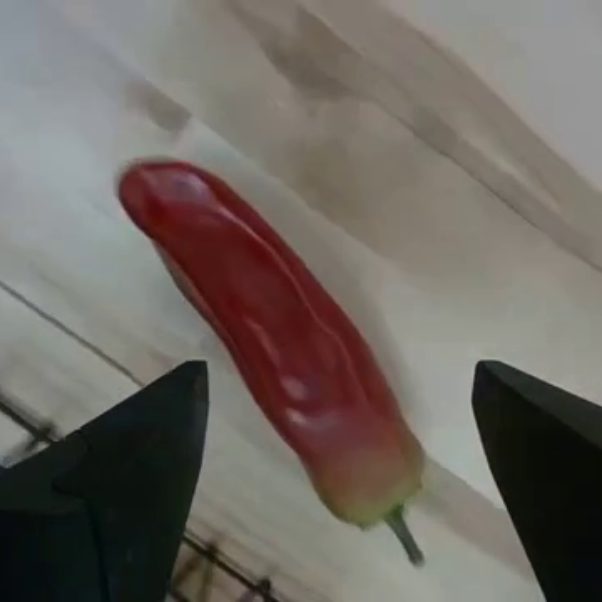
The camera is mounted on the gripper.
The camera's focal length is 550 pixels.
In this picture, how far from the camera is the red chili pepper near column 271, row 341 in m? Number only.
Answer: 0.147
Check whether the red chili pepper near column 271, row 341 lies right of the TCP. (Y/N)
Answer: N
